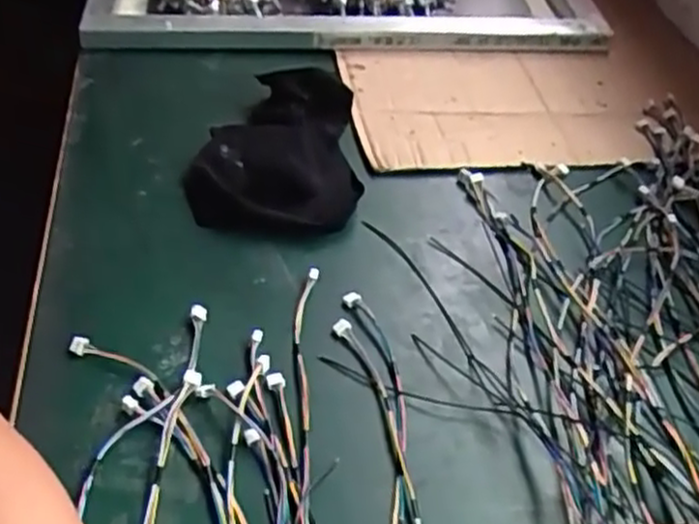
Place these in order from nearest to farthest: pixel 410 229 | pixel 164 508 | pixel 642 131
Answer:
1. pixel 164 508
2. pixel 410 229
3. pixel 642 131

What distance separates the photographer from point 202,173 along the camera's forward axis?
0.57 metres

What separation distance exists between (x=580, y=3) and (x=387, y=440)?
1.959 ft

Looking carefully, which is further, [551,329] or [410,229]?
[410,229]

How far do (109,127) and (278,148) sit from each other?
5.76 inches

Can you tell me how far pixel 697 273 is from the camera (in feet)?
1.85

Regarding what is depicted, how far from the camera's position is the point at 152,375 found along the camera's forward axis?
17.60 inches

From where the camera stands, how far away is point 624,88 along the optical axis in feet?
2.42

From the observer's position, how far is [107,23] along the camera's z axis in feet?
2.34

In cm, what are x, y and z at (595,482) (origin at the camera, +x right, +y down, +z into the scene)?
(13.0, 11.7, 41.1)

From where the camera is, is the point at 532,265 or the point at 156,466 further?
the point at 532,265

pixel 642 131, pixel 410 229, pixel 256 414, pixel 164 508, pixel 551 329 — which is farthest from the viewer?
pixel 642 131

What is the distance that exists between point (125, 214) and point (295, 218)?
0.419 ft

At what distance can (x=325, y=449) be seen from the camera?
1.396 feet

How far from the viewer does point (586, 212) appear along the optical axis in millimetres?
600

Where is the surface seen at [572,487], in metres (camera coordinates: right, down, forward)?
(0.116, 0.118, 0.404)

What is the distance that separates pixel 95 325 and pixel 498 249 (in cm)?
29.3

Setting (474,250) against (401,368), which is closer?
(401,368)

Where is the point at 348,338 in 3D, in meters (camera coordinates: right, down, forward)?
(-0.001, 0.049, 0.485)

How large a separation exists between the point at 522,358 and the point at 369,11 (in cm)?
45.4

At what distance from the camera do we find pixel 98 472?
0.40 m

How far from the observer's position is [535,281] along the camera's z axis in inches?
21.18

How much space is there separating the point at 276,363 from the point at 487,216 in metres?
0.23
